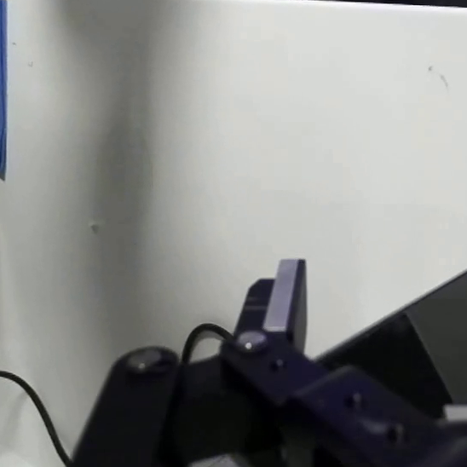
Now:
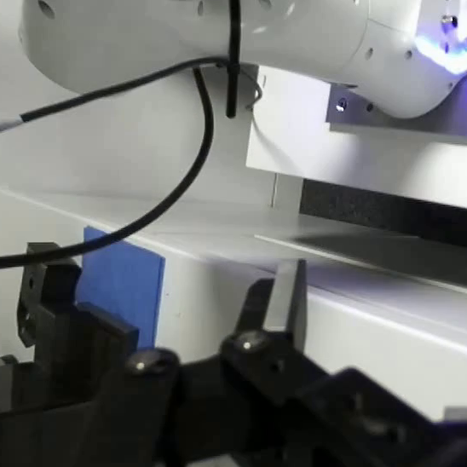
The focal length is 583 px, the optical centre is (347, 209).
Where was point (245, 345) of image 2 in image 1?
on the gripper
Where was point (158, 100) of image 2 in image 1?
out of view
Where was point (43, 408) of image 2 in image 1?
out of view
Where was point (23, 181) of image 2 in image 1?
out of view
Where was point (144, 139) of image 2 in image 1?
out of view
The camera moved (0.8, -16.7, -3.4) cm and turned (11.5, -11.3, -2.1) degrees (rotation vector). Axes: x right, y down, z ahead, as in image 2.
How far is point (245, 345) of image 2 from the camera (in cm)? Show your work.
Same point in image 1: it moves with the camera, so can't triangulate
Depth ≈ 11.4 cm
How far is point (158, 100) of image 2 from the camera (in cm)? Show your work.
Same point in image 1: out of view, so can't triangulate
Depth ≈ 162.4 cm
